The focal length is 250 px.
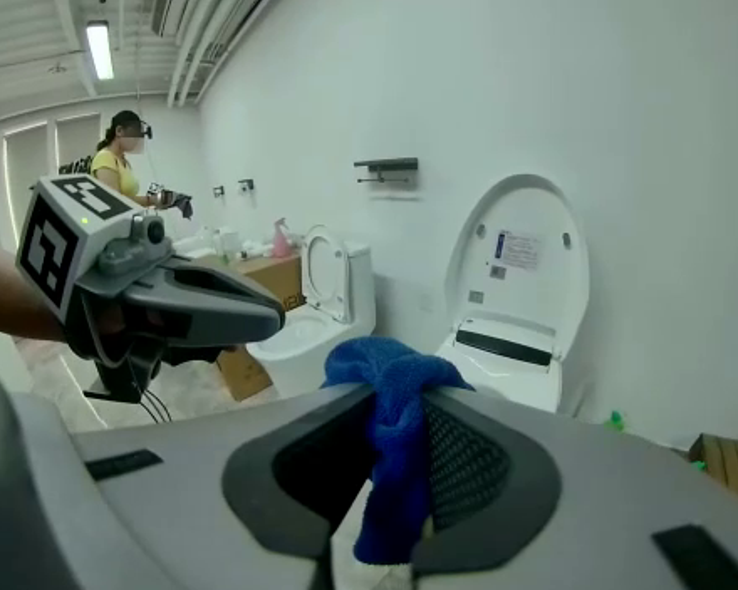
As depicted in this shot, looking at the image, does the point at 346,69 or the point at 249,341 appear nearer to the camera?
the point at 249,341

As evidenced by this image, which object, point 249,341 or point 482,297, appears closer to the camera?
point 249,341

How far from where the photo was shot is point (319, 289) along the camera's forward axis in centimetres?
127.0

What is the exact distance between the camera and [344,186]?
51.61 inches

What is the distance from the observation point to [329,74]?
1097 mm

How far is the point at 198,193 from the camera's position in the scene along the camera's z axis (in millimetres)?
3593

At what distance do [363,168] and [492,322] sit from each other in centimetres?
93.6

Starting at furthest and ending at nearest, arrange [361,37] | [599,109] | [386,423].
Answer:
[361,37] > [599,109] > [386,423]

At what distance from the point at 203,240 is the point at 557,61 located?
394.3cm

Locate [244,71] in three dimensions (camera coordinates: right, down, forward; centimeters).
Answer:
(-126.6, -205.1, 177.3)

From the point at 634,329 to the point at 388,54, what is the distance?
1.457m

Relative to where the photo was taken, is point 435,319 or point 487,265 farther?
point 435,319

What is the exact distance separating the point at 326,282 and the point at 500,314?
77.7 cm

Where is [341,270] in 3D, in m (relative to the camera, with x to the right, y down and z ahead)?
(-0.119, -0.102, 1.085)

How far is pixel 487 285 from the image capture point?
0.783m

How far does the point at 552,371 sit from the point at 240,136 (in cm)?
297.8

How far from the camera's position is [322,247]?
1163mm

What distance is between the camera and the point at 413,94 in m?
0.835

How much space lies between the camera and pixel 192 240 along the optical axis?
3158 millimetres

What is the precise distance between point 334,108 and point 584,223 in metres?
1.309

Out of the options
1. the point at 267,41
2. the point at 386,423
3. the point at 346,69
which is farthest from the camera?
the point at 267,41

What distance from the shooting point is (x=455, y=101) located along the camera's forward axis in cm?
73.2

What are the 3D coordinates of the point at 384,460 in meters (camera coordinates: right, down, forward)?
(0.005, 0.067, 0.096)
